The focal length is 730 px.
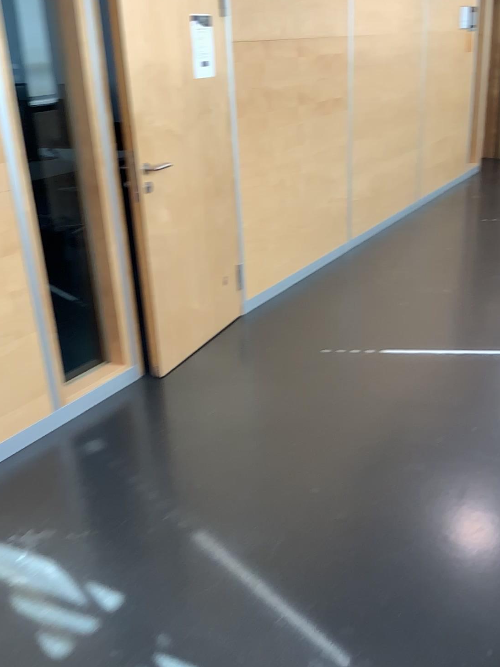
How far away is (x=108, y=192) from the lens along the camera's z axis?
11.2 ft

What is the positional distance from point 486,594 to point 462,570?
0.39ft

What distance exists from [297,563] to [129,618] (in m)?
0.55

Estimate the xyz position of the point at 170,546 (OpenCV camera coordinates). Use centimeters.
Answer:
(-27, 72, 246)

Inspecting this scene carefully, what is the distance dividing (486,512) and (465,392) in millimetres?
969

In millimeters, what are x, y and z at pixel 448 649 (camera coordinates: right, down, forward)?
(541, 860, 1963)

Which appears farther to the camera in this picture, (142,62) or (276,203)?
(276,203)

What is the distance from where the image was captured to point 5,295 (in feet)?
9.73

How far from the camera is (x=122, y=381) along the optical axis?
366 cm

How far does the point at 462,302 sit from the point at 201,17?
7.38ft

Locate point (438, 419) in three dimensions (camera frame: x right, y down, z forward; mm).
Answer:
(824, 376, 3180)

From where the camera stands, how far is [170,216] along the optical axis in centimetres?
373

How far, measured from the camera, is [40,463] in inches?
119

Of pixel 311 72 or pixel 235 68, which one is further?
pixel 311 72

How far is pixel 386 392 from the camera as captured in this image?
3.45 m

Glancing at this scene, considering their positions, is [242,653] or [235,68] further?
[235,68]

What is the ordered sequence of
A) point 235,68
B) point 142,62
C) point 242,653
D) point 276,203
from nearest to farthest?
point 242,653, point 142,62, point 235,68, point 276,203

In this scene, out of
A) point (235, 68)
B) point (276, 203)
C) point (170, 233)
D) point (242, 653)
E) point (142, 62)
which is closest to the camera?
point (242, 653)

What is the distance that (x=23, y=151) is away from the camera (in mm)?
2914

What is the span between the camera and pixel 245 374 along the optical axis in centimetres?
371

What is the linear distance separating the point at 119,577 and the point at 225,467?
0.71m

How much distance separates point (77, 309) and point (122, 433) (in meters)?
0.67

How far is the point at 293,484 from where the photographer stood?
2763mm
